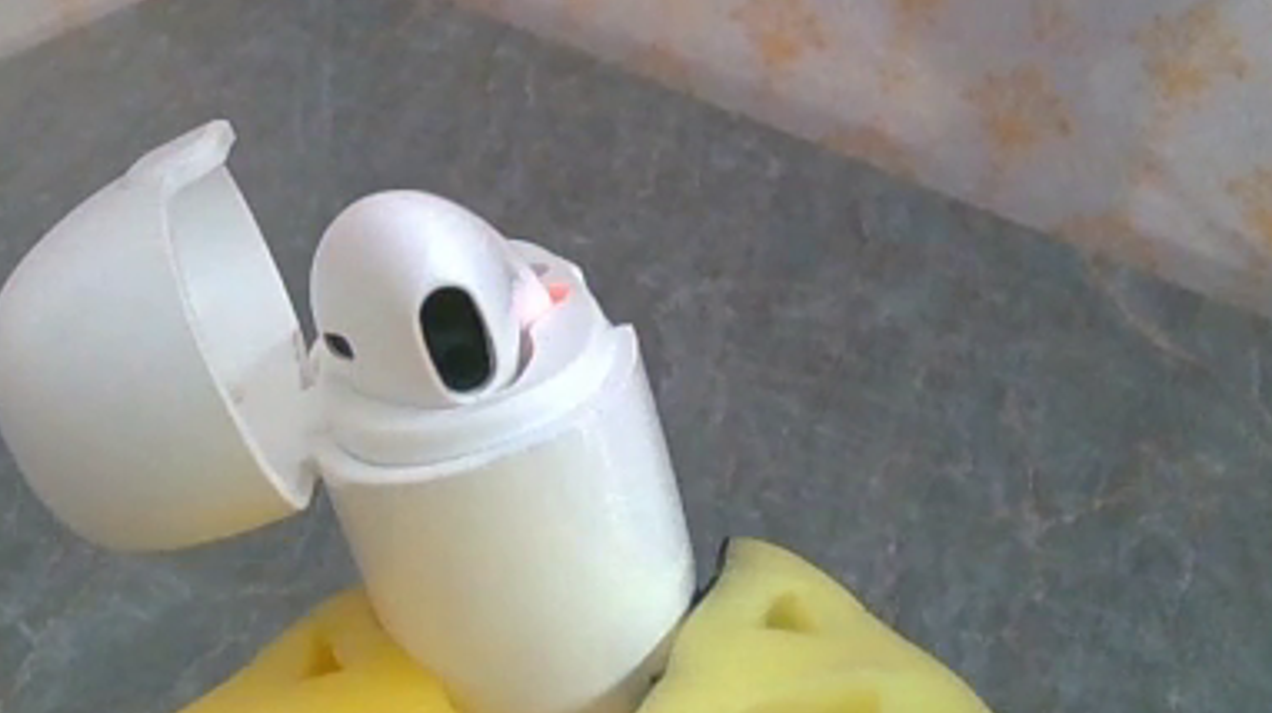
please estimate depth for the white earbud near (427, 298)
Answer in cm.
Depth: 7.2 cm.
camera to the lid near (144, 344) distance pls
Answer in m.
Approximately 0.069 m.
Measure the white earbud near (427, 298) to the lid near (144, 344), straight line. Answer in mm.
Approximately 15 mm.
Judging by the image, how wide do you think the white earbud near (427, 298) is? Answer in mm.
Somewhere near 13 mm.
